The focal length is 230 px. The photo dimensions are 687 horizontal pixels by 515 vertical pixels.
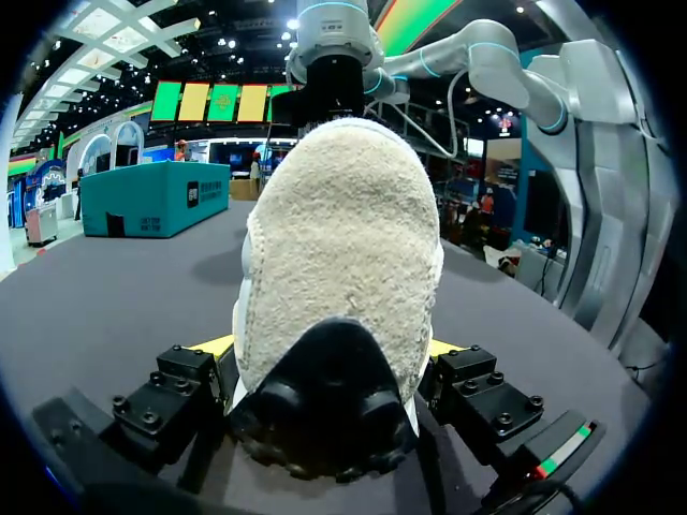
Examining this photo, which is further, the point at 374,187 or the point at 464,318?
the point at 464,318

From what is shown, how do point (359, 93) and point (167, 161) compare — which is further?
point (167, 161)

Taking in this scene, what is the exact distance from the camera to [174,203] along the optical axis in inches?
13.24

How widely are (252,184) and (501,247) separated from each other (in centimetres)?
401.3

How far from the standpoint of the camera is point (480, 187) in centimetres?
330.3

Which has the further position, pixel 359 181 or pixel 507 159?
pixel 507 159

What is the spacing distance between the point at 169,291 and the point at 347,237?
0.695 feet

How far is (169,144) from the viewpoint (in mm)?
4024

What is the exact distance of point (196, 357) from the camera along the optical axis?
6.8cm

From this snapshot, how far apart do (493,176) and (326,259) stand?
415.6 cm

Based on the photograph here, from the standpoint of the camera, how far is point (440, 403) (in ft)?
0.212

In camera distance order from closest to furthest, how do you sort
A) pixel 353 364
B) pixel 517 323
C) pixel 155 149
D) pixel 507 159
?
pixel 353 364
pixel 517 323
pixel 507 159
pixel 155 149

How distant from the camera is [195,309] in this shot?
0.166 m

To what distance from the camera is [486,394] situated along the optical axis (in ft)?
0.168

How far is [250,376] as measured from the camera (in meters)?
0.062

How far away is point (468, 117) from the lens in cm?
283.0

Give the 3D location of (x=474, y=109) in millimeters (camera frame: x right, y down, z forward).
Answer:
(2457, -2547, 2797)

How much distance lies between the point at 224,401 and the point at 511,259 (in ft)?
7.401

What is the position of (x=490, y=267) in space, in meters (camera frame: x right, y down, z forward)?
(0.299, 0.024, 0.363)

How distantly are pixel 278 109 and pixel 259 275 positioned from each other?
0.246m

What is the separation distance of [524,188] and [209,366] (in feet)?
9.522

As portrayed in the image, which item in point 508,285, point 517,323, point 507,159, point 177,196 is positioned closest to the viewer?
point 517,323

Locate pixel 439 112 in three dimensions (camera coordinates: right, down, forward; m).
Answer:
(1.289, -1.761, 2.167)
